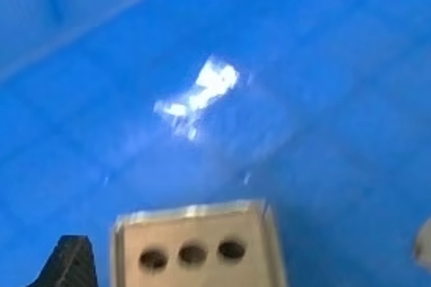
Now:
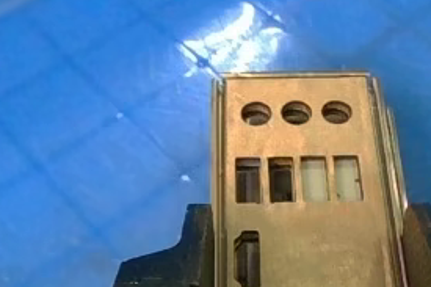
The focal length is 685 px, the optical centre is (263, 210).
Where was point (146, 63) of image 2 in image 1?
[55, 178]
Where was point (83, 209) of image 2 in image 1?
out of view
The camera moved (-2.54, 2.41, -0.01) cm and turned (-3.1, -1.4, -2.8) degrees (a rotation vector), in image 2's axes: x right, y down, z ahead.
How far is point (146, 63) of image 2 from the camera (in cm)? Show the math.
Match in image 1: (55, 178)
Lens distortion: small
With the camera's turn undone = (55, 178) rotated by (3.1, 1.4, 2.8) degrees = (75, 131)
Shift in x = 75 - 146 = -71 px
Pixels from centre = 75 - 263 = -188 px
Depth = (focal length × move right - pixels from centre × move ahead) / shift = (685 × (-2.54) - (-188) × (-0.01)) / (-71) = (-1739.9 - 1.88) / (-71) = -1741.78 / (-71) = 24.5 cm
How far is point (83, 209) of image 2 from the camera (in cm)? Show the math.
Match in image 1: out of view, so can't triangulate
Depth ≈ 20.7 cm
